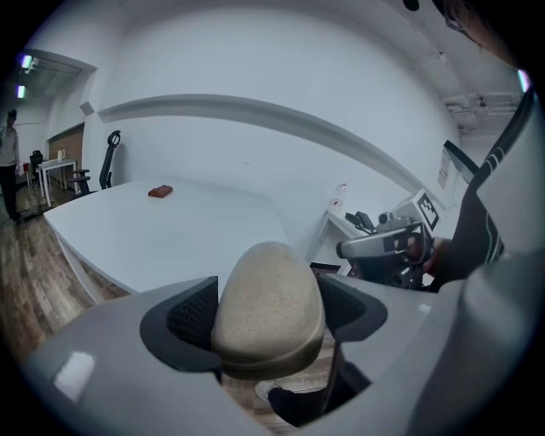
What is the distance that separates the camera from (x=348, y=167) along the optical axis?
1.072 m

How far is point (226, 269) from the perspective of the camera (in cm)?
26.4

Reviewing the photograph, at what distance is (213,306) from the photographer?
8.3cm

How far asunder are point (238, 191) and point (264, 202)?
0.951 feet

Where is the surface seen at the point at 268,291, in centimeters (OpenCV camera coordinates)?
(-0.3, 4.7, 7.5)

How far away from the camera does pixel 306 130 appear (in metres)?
0.955

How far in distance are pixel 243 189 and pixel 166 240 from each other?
906 mm

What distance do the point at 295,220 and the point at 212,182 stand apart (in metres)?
0.868

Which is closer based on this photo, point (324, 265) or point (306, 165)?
point (306, 165)

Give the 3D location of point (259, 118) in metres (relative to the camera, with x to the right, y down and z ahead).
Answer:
(-0.112, -0.823, 0.910)

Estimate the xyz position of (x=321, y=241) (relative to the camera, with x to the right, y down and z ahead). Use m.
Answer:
(0.523, 0.256, 1.323)

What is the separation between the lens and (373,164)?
1060mm

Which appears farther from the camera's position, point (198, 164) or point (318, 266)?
point (318, 266)

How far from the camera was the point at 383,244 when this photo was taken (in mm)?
136

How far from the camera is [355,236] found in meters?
0.779

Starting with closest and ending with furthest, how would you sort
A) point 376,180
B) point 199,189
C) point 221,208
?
1. point 221,208
2. point 199,189
3. point 376,180

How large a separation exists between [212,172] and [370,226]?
4.703 feet

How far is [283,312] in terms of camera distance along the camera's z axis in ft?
0.218

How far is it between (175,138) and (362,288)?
148.5 cm

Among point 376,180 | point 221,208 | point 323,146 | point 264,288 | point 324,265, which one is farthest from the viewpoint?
point 324,265

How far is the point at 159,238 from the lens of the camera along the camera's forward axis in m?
0.277

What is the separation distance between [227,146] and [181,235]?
0.945 m

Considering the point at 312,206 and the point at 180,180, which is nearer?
the point at 180,180
